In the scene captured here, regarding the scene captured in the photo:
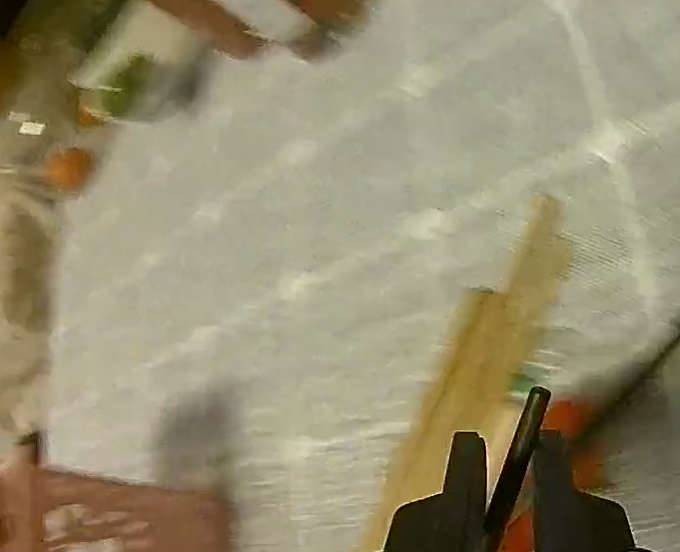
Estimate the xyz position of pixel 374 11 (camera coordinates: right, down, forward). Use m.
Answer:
(0.012, -0.133, 0.291)

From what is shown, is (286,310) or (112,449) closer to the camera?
(286,310)

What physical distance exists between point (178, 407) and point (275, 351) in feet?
0.268

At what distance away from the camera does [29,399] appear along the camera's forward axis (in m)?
0.769

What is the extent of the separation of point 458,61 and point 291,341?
134 millimetres

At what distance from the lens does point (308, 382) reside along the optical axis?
243 millimetres

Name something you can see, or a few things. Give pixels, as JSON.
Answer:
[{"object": "thin black chopstick", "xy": [519, 440]}]

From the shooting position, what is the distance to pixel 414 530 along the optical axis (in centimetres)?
8.9

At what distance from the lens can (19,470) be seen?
0.664 feet

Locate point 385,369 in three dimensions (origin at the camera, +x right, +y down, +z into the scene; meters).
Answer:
(0.016, 0.033, 0.215)

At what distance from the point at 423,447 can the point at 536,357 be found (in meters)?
0.048

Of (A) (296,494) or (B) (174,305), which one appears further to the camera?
(B) (174,305)

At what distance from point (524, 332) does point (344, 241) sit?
9.6 centimetres

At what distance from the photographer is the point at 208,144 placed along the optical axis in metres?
0.370

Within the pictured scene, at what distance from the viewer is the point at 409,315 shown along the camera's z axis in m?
0.215

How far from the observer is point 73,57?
1.455ft

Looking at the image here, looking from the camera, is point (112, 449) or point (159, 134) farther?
point (159, 134)

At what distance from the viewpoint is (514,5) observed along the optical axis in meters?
0.223
